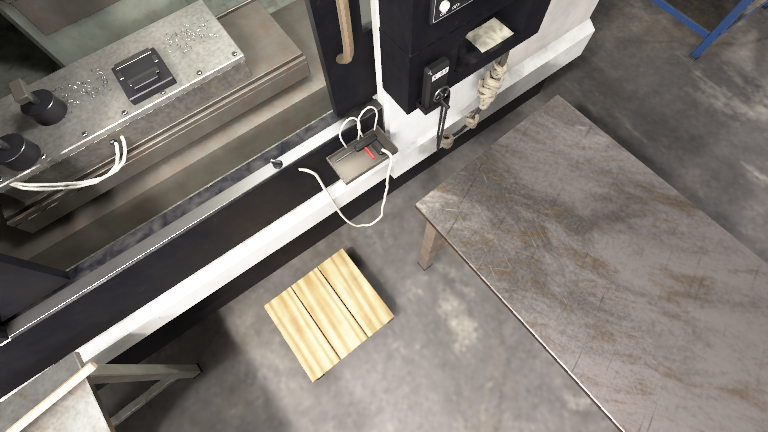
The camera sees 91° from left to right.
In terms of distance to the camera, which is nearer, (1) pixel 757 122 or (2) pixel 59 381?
(2) pixel 59 381

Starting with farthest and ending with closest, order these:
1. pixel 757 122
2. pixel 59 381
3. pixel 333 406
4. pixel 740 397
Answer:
pixel 757 122 → pixel 333 406 → pixel 59 381 → pixel 740 397

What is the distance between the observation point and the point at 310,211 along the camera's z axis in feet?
4.850

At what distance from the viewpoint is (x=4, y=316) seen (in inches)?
40.87

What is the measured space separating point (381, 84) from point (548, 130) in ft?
2.042

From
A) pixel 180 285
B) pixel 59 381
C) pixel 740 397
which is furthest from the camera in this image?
pixel 180 285

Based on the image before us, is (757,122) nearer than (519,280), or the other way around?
(519,280)

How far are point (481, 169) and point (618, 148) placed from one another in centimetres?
48.2

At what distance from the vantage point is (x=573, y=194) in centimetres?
124.6

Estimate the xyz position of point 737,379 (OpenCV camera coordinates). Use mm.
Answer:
(965, 446, 1029)

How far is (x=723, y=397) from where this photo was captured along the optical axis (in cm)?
101.4

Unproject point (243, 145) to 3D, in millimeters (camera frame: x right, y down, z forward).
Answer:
(-548, -275, 1470)

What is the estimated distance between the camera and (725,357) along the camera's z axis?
1.050 m

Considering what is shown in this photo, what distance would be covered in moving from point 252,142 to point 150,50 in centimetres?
43.3

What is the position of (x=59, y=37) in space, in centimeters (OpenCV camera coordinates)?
(-131.9, -72.6, 153.2)

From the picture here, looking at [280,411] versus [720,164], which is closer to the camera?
[280,411]

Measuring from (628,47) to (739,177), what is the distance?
1021mm

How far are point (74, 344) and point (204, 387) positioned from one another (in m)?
0.681

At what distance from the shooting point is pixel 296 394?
1758 mm

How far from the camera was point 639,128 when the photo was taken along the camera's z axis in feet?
7.265

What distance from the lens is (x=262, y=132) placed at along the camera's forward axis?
4.854ft

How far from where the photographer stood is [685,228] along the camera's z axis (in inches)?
46.83

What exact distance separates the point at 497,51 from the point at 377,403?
153.2cm
